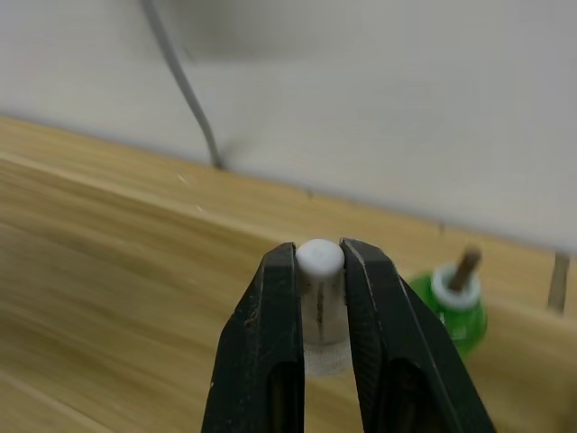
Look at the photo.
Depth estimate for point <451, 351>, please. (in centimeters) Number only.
6.2

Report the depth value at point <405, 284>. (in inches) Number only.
3.0

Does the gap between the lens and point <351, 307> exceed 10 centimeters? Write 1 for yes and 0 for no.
0

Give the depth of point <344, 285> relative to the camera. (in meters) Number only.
0.090

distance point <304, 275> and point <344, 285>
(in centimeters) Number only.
1.1

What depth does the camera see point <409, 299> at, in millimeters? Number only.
70

